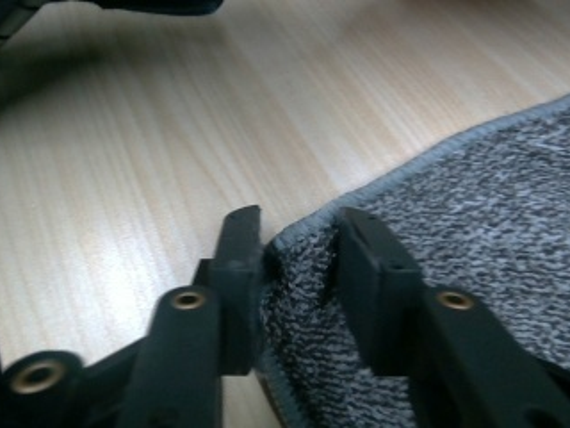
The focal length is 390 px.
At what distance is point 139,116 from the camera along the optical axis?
0.13m

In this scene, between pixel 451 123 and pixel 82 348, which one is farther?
pixel 451 123

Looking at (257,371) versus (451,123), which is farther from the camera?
(451,123)

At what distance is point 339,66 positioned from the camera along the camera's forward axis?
14.6 cm

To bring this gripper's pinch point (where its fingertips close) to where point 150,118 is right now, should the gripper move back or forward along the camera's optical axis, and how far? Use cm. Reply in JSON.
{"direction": "forward", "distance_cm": 2.1}

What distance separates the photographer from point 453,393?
0.180ft

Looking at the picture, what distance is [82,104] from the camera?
135 millimetres

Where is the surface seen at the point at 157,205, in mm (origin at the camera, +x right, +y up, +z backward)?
(-40, 3, -121)

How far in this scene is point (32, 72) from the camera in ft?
0.46

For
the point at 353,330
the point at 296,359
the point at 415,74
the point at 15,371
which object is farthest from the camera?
the point at 415,74

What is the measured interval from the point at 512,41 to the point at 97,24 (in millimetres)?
164

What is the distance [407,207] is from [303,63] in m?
0.07

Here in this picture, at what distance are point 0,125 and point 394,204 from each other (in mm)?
137

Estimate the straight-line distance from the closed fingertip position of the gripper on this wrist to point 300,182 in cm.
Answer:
2.3

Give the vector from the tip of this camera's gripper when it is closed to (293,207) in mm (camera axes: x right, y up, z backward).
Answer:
(-1, 11, -10)

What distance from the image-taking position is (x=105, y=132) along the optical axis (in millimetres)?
131

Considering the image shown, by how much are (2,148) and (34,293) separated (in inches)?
2.13

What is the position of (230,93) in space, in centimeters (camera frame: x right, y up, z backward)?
(-2.0, 4.4, -13.9)

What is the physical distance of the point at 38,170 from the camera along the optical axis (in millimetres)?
124

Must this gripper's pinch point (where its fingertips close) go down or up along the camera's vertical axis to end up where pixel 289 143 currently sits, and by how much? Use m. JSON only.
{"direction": "up", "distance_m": 0.032}

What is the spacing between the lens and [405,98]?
0.465 feet

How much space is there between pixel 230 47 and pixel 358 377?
0.12 meters

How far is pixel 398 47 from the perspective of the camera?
0.497 feet

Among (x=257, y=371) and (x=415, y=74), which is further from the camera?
(x=415, y=74)

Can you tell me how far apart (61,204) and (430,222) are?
0.12 meters

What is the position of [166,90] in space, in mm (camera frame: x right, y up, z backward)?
(-43, 45, -139)

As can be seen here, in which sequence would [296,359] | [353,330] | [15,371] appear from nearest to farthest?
[15,371]
[353,330]
[296,359]
